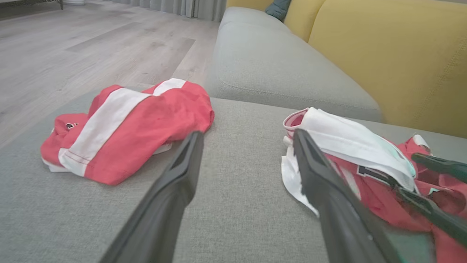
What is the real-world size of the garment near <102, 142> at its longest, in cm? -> 24.2 centimetres
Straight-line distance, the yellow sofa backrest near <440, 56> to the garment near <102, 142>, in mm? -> 795 millimetres
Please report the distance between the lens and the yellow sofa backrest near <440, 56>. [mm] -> 600 millimetres
